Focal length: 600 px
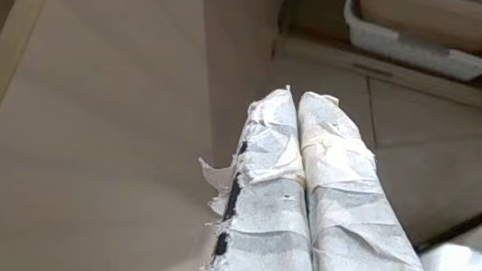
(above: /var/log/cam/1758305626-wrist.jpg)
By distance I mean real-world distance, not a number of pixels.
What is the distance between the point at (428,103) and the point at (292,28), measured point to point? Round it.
~0.31 m
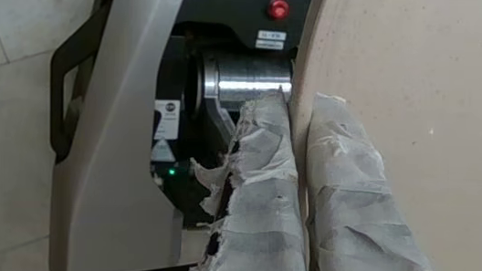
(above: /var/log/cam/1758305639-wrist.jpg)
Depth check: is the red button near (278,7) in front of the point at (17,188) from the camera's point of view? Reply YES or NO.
YES
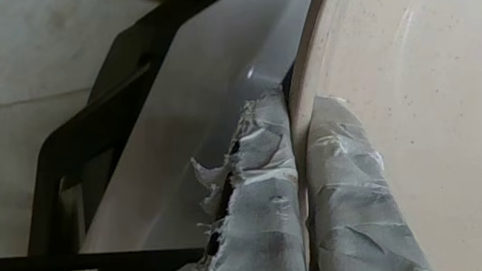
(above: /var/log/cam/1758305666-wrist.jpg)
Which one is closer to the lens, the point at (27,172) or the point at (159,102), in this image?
the point at (159,102)
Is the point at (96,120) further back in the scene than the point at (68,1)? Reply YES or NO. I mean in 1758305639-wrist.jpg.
NO
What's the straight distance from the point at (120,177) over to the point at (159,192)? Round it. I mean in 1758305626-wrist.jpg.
~0.15 m
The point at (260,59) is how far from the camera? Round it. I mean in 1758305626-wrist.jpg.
~0.93 m
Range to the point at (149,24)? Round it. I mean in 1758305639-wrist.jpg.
~0.77 m
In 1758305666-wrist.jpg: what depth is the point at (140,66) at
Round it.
~0.44 m
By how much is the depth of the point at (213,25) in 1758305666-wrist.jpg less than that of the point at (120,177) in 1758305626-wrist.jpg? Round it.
0.08 m
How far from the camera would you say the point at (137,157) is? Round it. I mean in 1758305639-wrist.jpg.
~0.83 m
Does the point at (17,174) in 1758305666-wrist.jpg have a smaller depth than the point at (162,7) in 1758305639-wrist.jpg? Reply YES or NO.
YES
